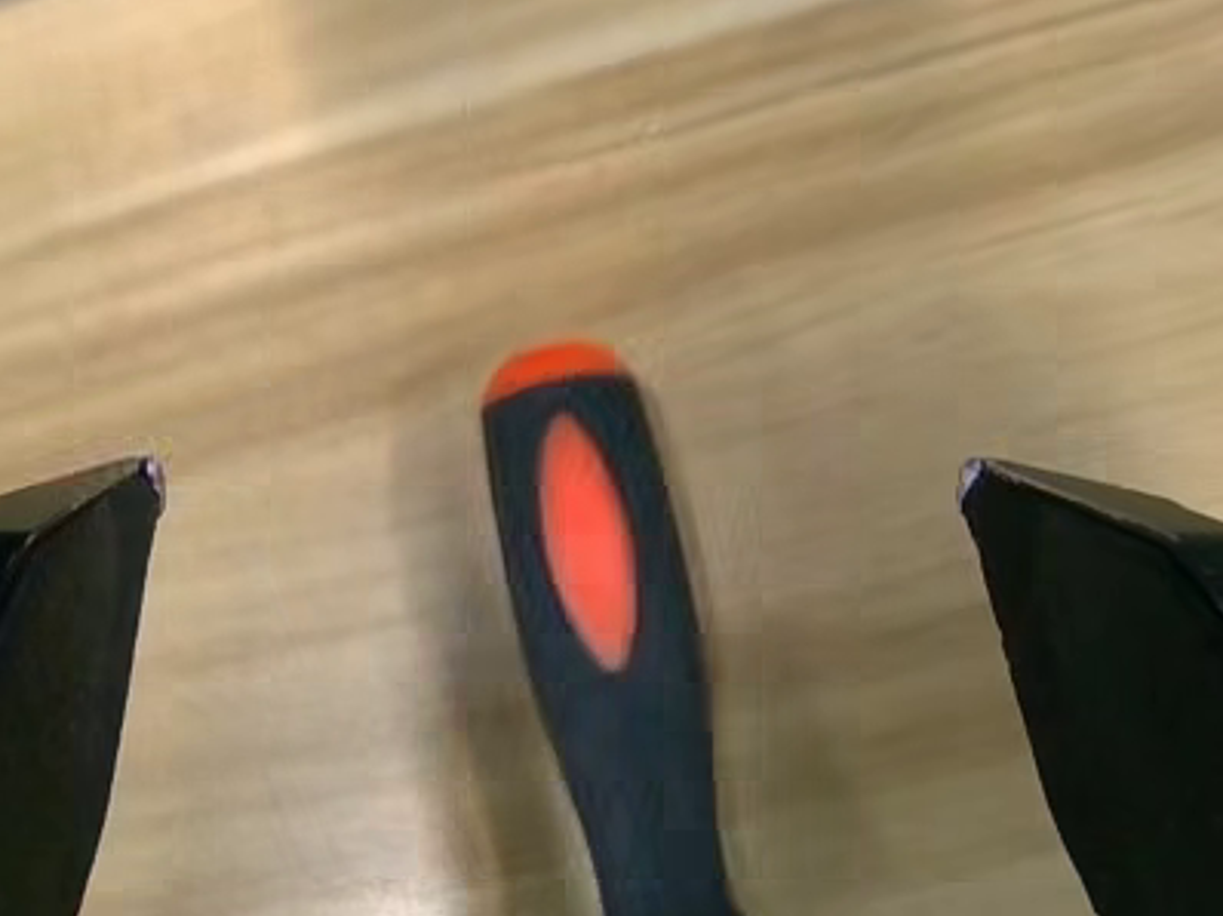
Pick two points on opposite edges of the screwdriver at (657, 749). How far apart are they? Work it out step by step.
True size: about 2.0 cm
Edges: (564, 768), (712, 738)
Apparent size = sqrt((712 - 564)^2 + (768 - 738)^2) = 151 px
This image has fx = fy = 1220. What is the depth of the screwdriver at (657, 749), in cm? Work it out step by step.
Depth = focal length * true size / apparent size = 1220 * 2.0 / 151 = 16.2 cm
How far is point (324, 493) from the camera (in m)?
0.192
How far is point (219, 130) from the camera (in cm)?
21.8
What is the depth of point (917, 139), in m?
0.190
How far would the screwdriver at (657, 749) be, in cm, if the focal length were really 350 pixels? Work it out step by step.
Depth = focal length * true size / apparent size = 350 * 2.0 / 151 = 4.6 cm
